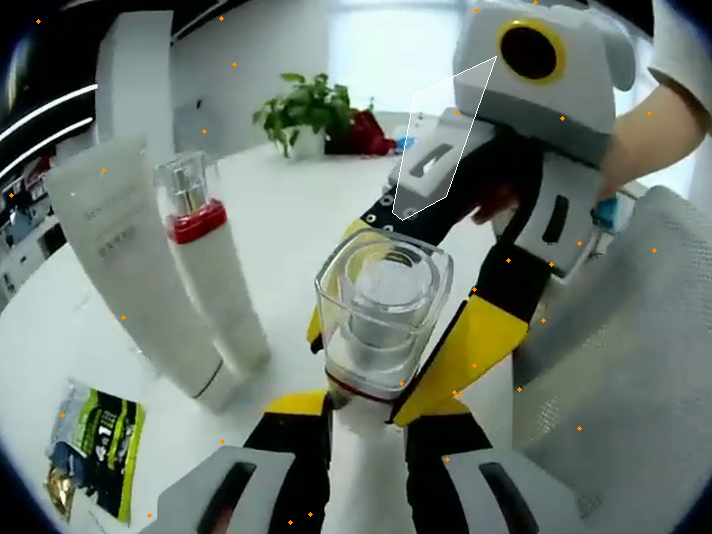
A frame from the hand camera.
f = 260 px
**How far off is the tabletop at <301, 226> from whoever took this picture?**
~16.1 inches

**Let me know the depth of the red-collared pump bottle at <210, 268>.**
~5.5 inches

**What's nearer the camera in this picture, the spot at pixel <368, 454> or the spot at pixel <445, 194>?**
the spot at pixel <445, 194>

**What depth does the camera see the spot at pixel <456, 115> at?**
~4.3 inches

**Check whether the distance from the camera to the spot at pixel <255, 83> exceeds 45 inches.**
yep

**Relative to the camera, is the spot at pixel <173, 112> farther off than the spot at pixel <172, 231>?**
yep

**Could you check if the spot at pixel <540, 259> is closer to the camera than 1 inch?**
nope

